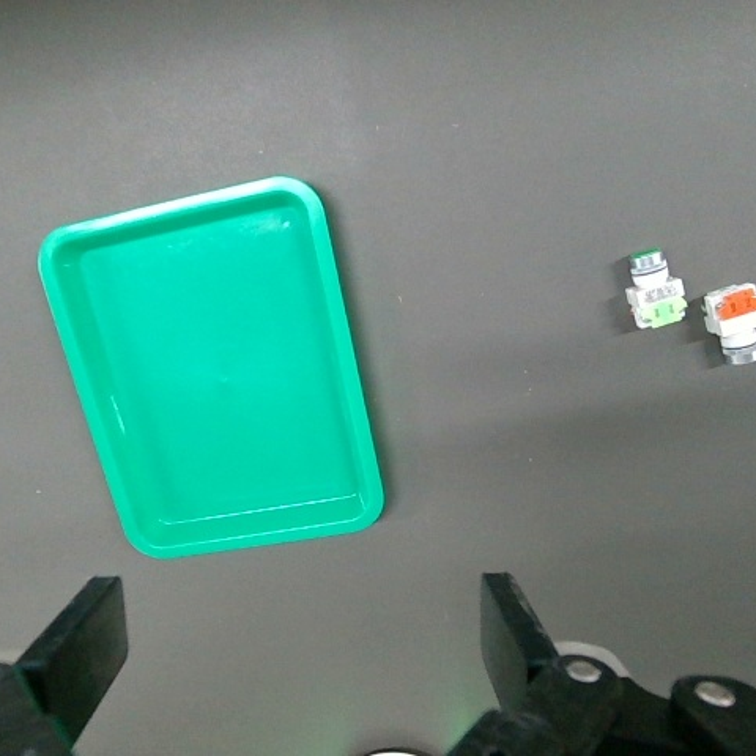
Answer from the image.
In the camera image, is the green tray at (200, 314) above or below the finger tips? above
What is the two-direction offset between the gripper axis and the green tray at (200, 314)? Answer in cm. left: 12.3 and up: 9.2
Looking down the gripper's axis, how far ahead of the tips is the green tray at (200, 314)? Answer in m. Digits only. 0.414
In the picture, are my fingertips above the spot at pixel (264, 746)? yes
